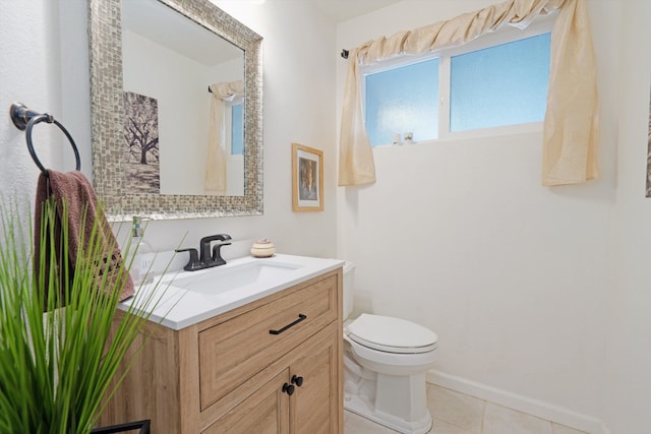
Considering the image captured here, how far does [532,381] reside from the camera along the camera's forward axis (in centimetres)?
169

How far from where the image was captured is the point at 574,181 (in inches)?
58.0

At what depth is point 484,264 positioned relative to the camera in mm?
1796

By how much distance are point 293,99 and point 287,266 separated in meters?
1.06

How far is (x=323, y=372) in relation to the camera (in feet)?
3.88

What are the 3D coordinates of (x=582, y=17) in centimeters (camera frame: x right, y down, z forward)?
(127, -98, 146)

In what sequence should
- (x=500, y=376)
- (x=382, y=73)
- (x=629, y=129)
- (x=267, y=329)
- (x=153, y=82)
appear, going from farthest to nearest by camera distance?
(x=382, y=73)
(x=500, y=376)
(x=629, y=129)
(x=153, y=82)
(x=267, y=329)

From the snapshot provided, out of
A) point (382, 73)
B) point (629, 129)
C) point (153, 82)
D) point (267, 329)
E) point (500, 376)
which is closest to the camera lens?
point (267, 329)

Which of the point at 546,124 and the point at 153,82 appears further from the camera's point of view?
the point at 546,124

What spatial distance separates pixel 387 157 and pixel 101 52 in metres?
1.62

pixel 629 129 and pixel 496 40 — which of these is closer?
pixel 629 129

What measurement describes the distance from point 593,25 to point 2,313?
2407 mm

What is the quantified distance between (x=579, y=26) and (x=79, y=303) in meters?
2.23

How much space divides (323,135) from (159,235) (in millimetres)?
1343

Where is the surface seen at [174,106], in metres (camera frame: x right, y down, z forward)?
(-0.59, -0.43, 1.16)

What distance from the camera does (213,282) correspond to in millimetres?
1142

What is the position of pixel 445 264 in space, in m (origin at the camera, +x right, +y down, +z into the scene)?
(0.77, 0.31, 1.91)

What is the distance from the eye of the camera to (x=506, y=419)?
1644mm

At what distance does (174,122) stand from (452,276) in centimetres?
175

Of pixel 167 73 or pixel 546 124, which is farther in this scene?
pixel 546 124

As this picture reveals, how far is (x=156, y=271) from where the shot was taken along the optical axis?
3.49ft

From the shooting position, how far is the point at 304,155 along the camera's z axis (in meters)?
1.88

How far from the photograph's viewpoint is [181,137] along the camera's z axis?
119 centimetres
